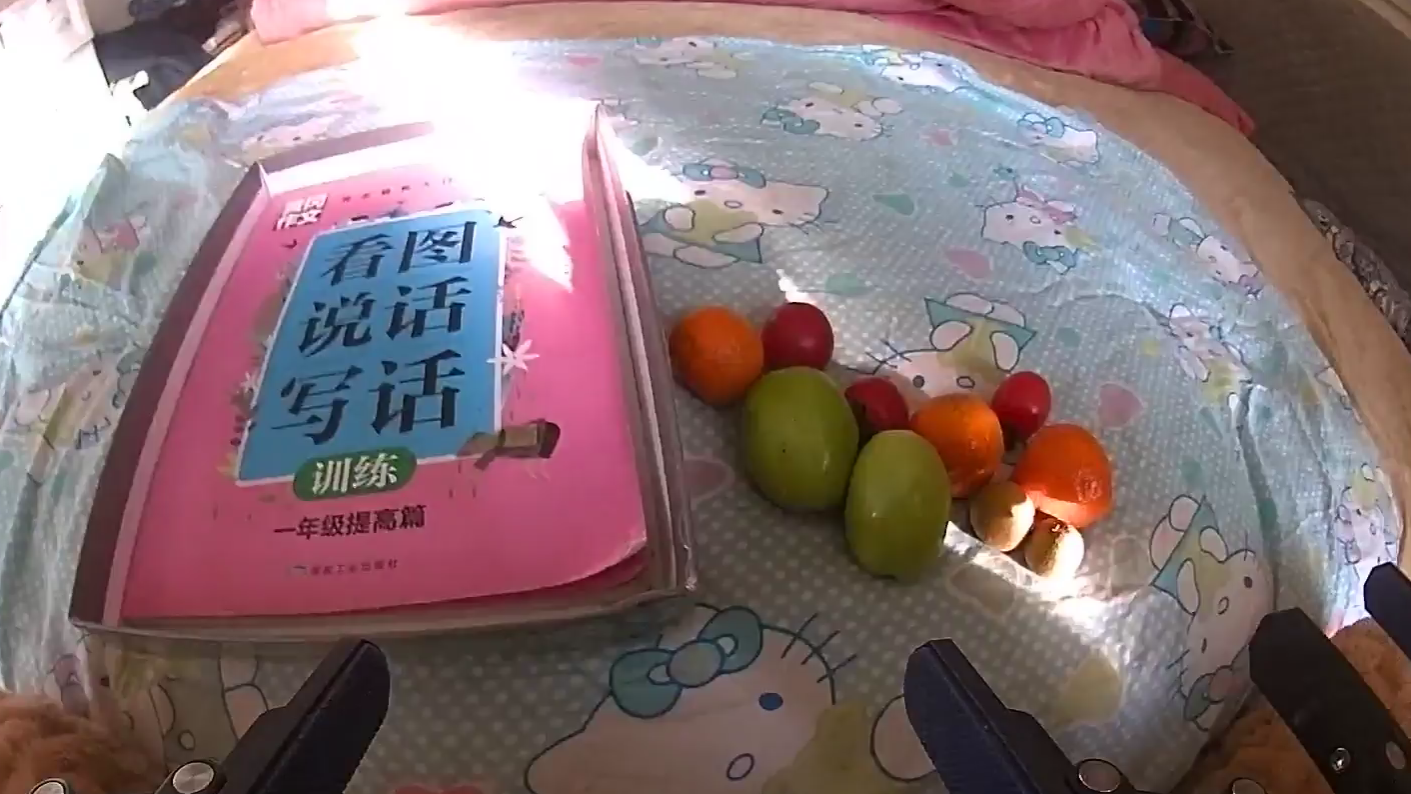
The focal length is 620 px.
Going by the picture, should the pink book located at <401, 410> be shifted left or right to make it more off-centre?
left
Making a two-panel strip of the pink book located at <401, 410> and the green fruit located at <800, 433> arranged as they are in the photo, which panel goes on the left, the green fruit located at <800, 433> or the pink book located at <401, 410>?
the pink book
Would the orange located at <961, 428> survive a crop that discards the right half of the image?
no
